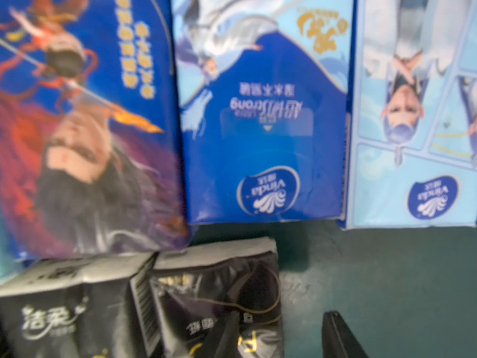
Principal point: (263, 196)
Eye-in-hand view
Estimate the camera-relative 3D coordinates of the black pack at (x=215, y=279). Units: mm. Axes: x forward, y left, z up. 87, 19, -29
